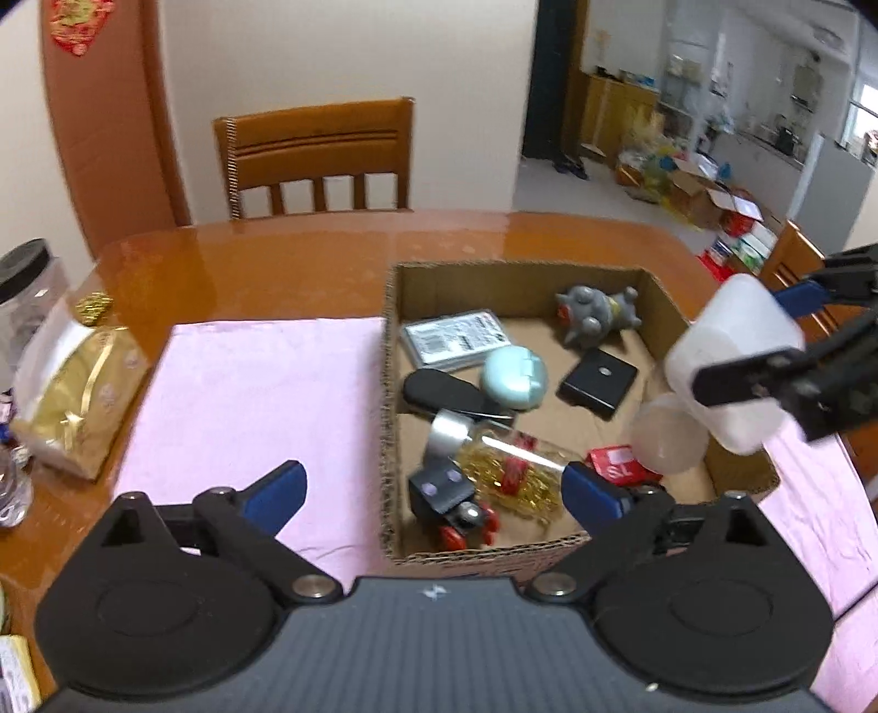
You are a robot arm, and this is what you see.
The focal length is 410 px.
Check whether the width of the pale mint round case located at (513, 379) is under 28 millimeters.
No.
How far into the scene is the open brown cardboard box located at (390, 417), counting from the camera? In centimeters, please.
23 centimeters.
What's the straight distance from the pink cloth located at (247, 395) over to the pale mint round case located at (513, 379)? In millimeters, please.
217 millimeters.
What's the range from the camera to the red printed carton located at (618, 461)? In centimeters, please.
24 centimeters.
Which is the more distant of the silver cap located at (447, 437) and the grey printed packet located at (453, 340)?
The grey printed packet.
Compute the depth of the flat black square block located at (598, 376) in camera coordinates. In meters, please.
0.32 meters.
